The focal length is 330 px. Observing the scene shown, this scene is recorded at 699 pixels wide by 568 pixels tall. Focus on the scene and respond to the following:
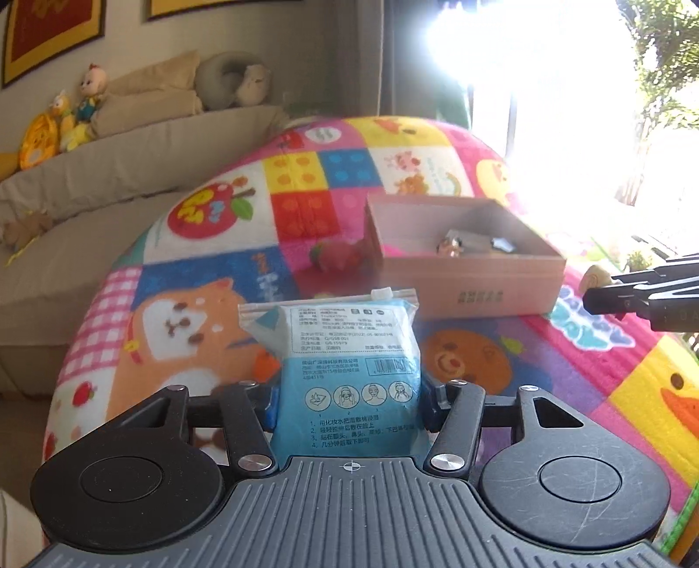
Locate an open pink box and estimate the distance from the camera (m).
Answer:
(463, 271), 0.285 m

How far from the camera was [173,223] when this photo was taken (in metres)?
0.435

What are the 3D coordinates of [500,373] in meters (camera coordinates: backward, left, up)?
(-0.251, -0.127, -0.072)

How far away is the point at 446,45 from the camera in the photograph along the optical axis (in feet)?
4.217

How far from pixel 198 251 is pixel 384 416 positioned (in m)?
0.395

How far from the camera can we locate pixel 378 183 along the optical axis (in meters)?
0.555

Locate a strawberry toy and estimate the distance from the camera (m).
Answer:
[334, 258], 0.369 m

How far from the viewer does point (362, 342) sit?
0.129m

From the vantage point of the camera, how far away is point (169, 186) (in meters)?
1.045

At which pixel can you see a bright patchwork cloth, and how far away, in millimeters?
(306, 184), 517 millimeters

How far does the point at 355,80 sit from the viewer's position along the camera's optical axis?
0.874m

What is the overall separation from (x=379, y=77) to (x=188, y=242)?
734 mm

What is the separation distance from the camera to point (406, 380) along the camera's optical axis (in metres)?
0.118

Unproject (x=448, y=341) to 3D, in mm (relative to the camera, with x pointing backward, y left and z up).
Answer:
(-287, -89, -49)

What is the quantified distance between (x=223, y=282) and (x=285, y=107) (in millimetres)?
982

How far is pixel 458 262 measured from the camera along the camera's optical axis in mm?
281

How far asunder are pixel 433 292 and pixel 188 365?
0.230 metres

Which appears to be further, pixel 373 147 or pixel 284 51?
pixel 284 51

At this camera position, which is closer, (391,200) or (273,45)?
(391,200)

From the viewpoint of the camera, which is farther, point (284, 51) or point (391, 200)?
point (284, 51)
